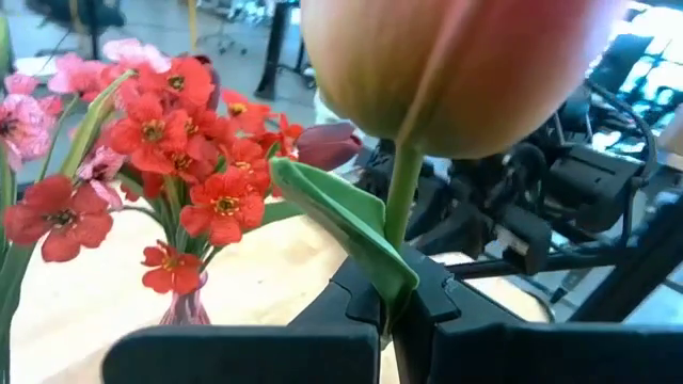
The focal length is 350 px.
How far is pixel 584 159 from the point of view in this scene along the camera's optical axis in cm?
32.2

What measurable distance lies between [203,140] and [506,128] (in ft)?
0.466

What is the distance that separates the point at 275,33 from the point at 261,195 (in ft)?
12.294

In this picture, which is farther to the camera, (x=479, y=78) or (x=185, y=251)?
(x=185, y=251)

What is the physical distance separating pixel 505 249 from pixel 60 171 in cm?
32.7

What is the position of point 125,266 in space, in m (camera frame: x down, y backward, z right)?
(0.099, -0.479, -0.306)

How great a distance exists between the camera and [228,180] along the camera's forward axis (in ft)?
0.521

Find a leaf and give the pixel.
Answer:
(342, 213)

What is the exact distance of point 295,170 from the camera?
0.072 m

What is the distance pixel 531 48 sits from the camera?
6.1cm

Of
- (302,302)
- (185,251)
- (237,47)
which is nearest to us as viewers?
(185,251)

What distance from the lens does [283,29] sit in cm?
347.7

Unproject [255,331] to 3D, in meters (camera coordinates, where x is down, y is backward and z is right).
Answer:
(0.014, -0.035, -0.009)

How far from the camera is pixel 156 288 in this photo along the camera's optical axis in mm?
195

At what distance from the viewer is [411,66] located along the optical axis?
0.066 m

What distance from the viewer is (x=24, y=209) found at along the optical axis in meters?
0.142

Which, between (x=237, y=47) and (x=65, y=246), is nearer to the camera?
(x=65, y=246)

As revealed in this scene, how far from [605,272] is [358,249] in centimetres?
47.8
